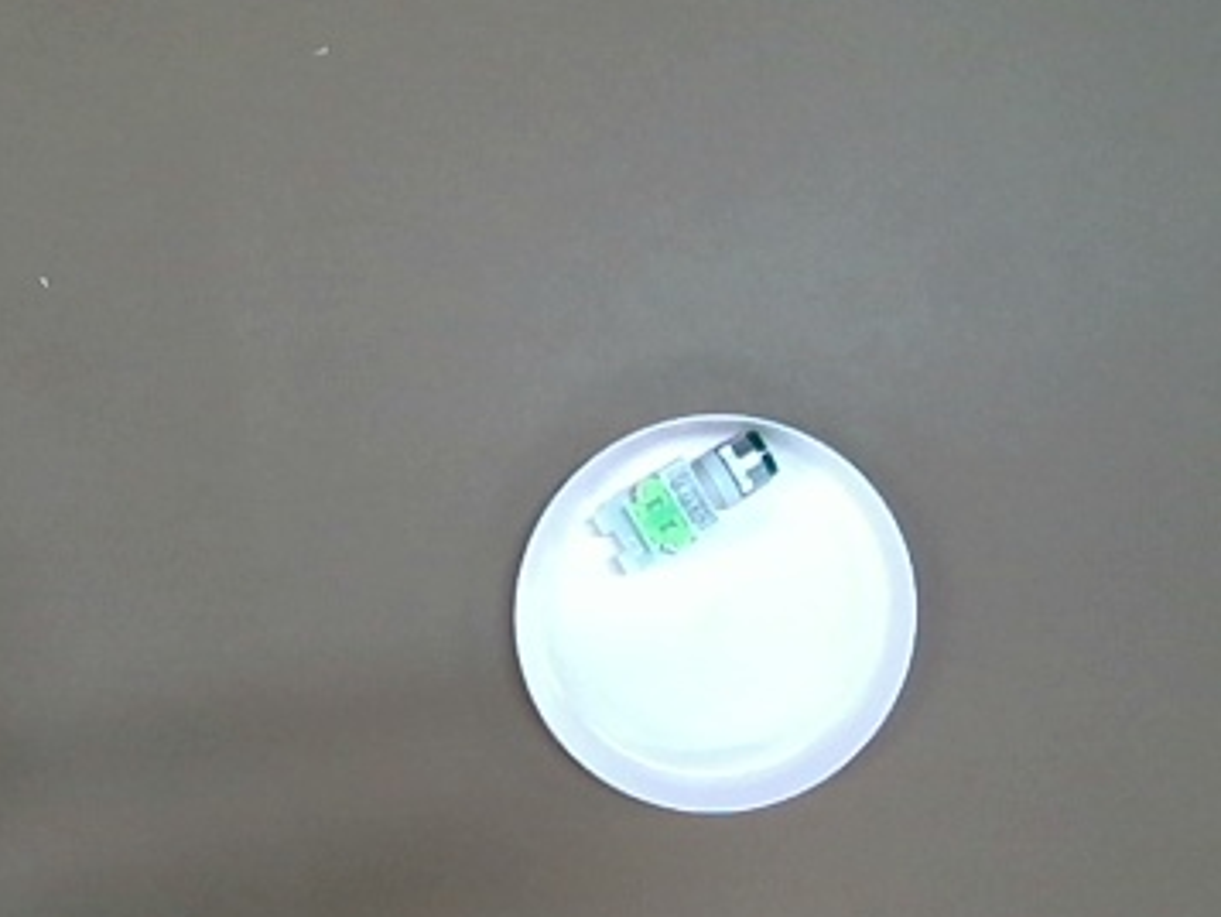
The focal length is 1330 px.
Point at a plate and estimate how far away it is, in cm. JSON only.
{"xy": [713, 682], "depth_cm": 62.8}
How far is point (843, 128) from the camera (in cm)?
59.7
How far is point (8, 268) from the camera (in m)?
0.619
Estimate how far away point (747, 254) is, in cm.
60.6
